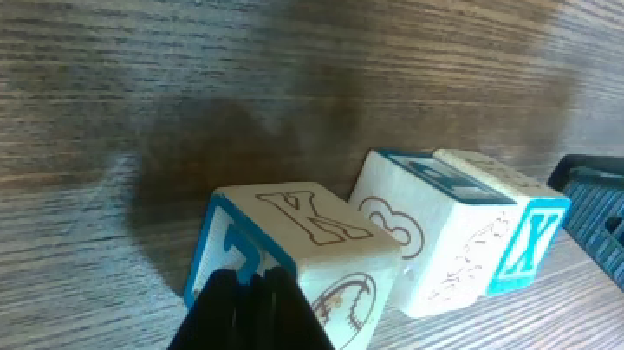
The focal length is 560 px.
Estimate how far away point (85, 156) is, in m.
0.099
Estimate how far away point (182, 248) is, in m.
0.121
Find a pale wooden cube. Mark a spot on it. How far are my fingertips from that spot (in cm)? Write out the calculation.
Where the fingertips would meet: pixel (248, 299), depth ≈ 9.5 cm
Pale wooden cube: pixel (285, 226), depth ≈ 10.9 cm
Ahead = object depth − fingertip depth = 10.9 − 9.5 = 1.4 cm
Right of the fingertips ≈ 0.7 cm
Down from the fingertips ≈ -0.9 cm
Total distance = √(ahead² + right² + down²) = √(1.4² + 0.7² + (-0.9)²) = 1.8 cm
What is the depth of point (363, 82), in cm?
13.5
